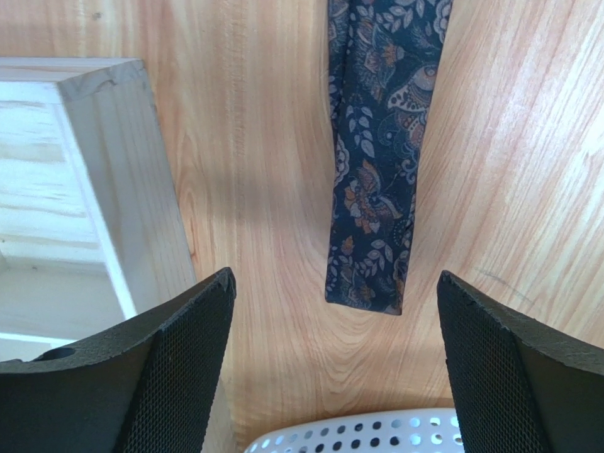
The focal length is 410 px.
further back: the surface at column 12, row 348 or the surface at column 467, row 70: The surface at column 12, row 348
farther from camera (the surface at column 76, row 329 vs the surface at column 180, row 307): The surface at column 76, row 329
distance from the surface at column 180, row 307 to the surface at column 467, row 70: 12.6 cm
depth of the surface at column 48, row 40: 17.5 cm
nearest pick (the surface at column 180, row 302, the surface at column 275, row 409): The surface at column 180, row 302
